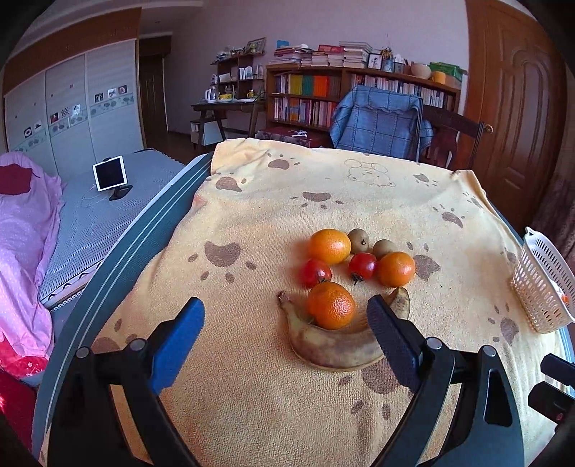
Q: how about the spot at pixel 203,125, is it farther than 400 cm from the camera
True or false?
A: False
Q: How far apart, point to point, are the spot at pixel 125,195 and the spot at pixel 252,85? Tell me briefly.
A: approx 195.3 cm
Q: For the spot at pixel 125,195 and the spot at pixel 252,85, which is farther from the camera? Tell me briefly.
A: The spot at pixel 252,85, by depth.
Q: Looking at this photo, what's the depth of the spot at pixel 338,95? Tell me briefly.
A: It's 142.1 cm away.
